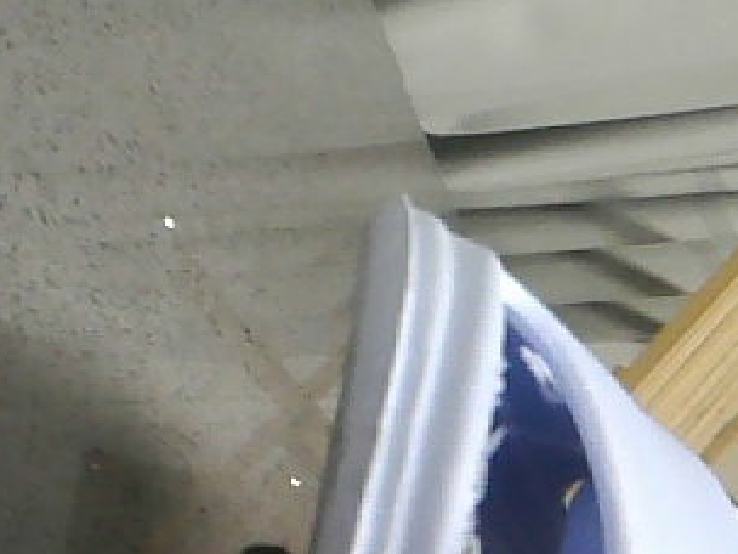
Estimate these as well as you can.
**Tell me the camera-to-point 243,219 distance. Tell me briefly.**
Looks like 21.8 inches.

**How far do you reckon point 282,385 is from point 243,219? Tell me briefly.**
Around 3.5 inches.

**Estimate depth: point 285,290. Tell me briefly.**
Roughly 23.8 inches from the viewpoint.

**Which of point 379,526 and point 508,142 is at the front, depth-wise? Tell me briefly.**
Should be point 379,526.

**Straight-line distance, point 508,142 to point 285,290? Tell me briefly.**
The distance is about 18.4 inches.

